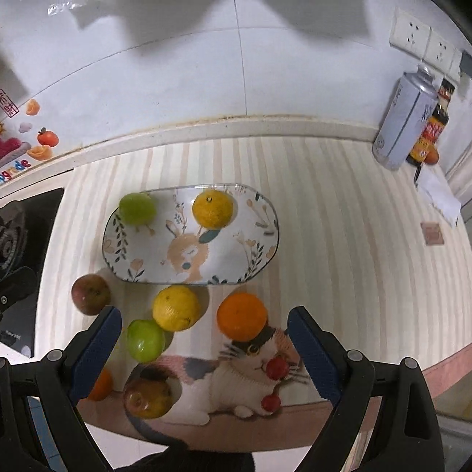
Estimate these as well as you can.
**Is the lemon located at column 175, row 305 small enough across to fit a 10cm opening?
A: Yes
B: No**
A: Yes

**Not the pixel distance, the real one: how far is the lemon located at column 175, row 305 from the small red apple located at column 270, row 402?
A: 39cm
B: 18cm**
B: 18cm

**Give me the range from the camera to the lemon located at column 175, row 305.
A: 13cm
B: 26cm**
B: 26cm

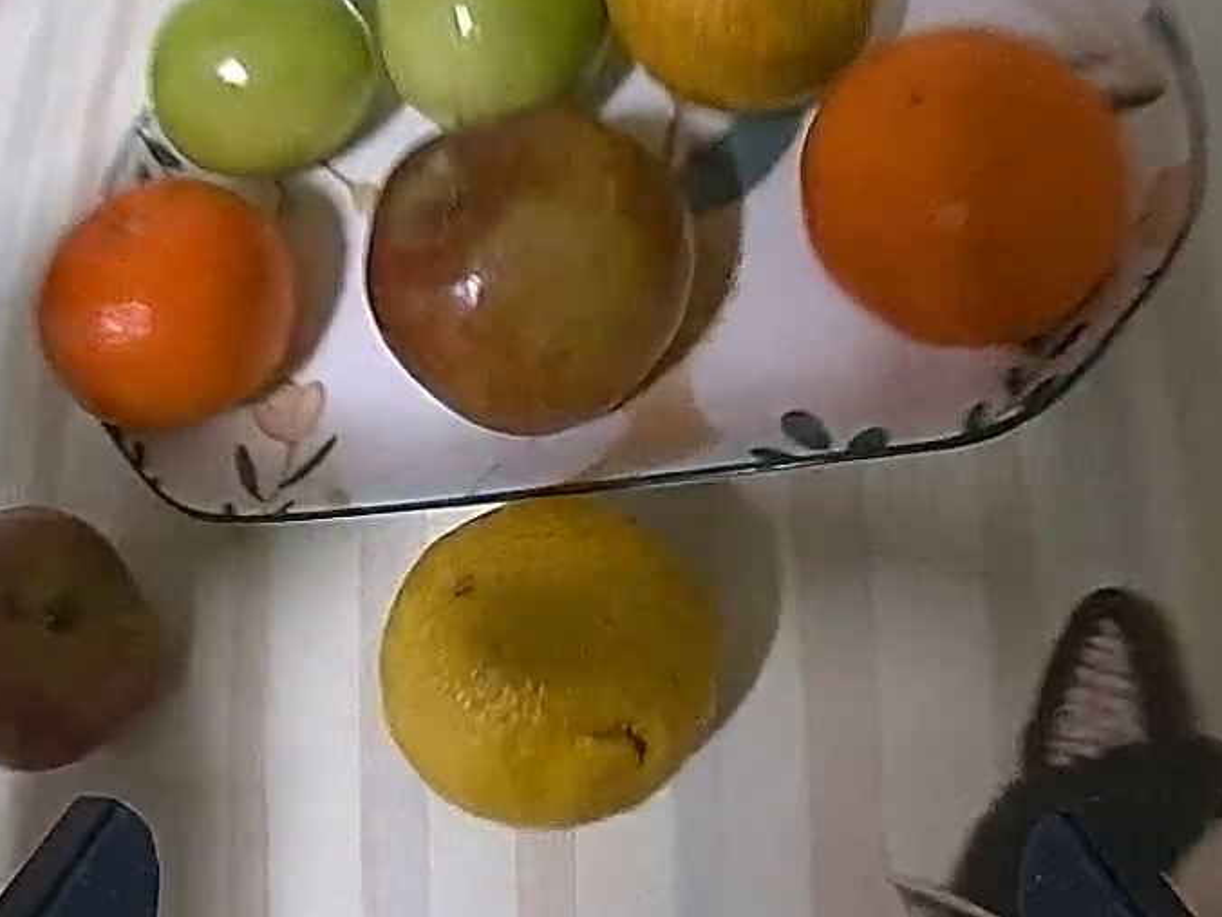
**Is the yellow citrus fruit located at column 548, row 644 small enough across to fit a 4.3cm opening?
A: No
B: Yes**
A: No

**Not the pixel distance, the real one: how far is the oval patterned plate located at column 789, row 375 from the yellow citrus fruit located at column 548, row 644?
A: 5cm
B: 8cm
C: 14cm**
B: 8cm

**Give me the range from the camera to the yellow citrus fruit located at column 548, row 644.
A: 87cm
B: 18cm
C: 189cm
D: 40cm**
B: 18cm

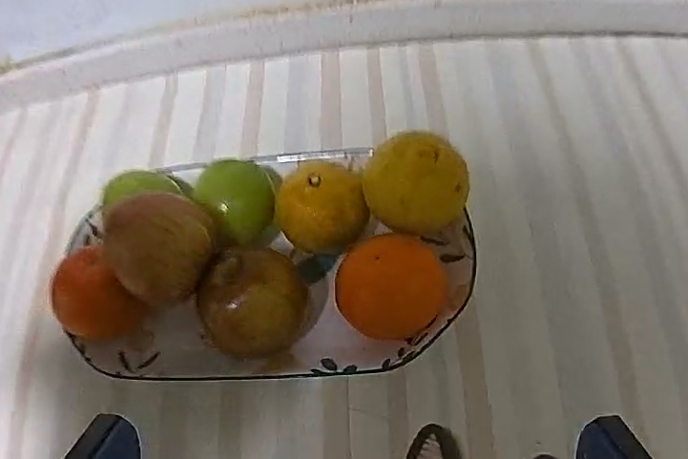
**Give me the range from the camera to the yellow citrus fruit located at column 415, row 173.
A: 33cm
B: 17cm**
A: 33cm

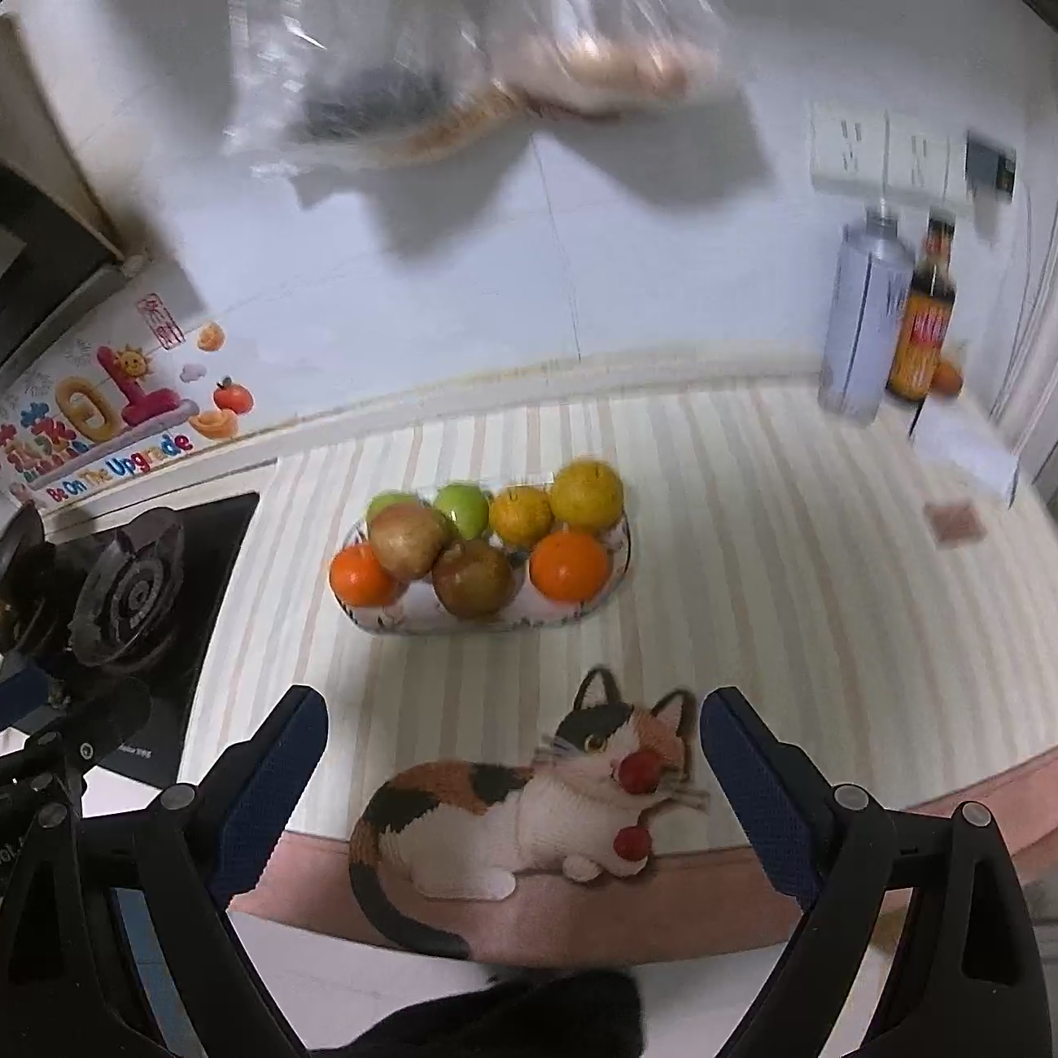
**Give me the range from the camera to the spray can.
A: 32cm
B: 21cm**
A: 32cm

